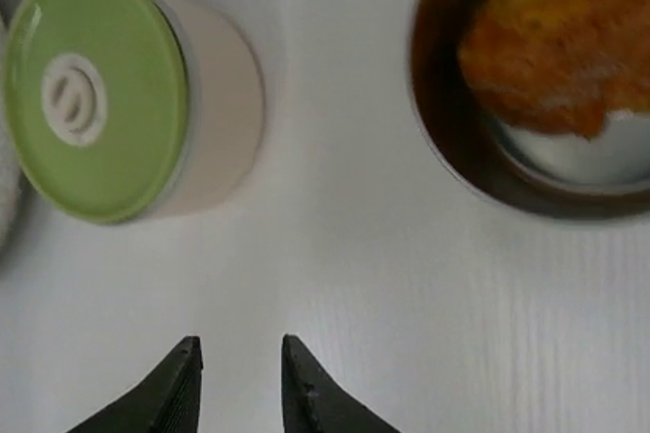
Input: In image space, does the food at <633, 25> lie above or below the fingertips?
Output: Above
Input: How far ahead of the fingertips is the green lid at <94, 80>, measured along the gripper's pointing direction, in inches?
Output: 6.6in
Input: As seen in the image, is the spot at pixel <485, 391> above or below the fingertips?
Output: Below
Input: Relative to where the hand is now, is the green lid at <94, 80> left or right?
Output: Left
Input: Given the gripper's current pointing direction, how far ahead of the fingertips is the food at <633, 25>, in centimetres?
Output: 8.8cm
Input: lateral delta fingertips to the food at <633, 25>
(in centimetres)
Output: 11.7cm to the right
